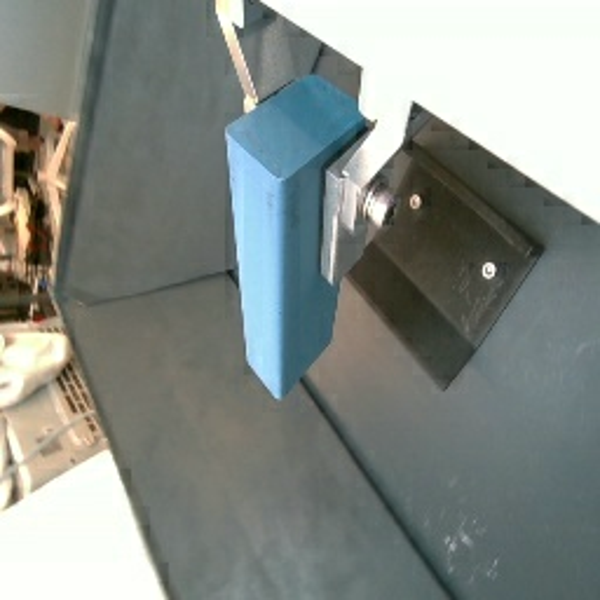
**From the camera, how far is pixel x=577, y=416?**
It's roughly 26.8cm from the lens.

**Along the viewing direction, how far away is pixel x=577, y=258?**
Close to 26.3cm.

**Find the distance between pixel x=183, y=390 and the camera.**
About 43.4cm from the camera.

